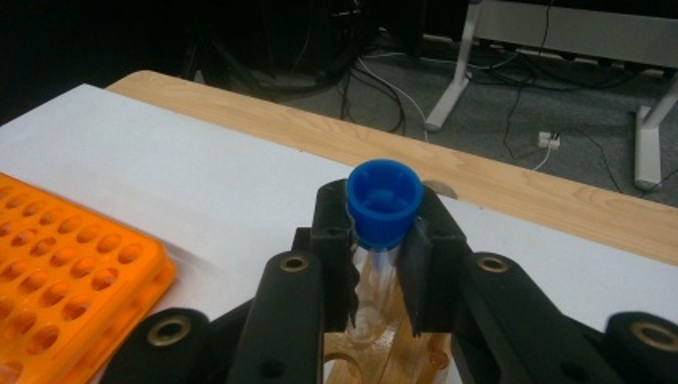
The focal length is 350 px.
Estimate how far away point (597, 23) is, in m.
1.233
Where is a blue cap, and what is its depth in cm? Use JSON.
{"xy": [384, 189], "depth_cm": 9.0}
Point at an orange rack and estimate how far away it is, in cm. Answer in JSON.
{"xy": [88, 271], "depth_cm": 25.2}
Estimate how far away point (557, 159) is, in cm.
128.0
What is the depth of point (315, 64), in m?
1.607
